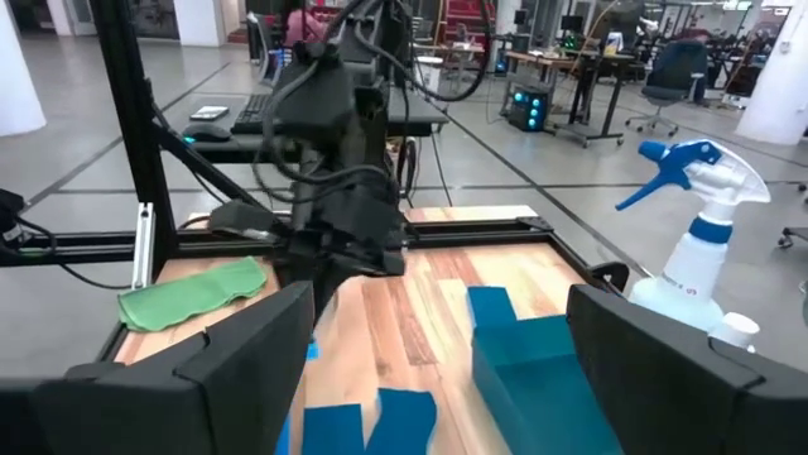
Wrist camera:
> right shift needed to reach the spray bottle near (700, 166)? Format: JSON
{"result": true}
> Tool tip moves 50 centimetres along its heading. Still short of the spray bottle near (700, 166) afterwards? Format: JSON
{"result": false}
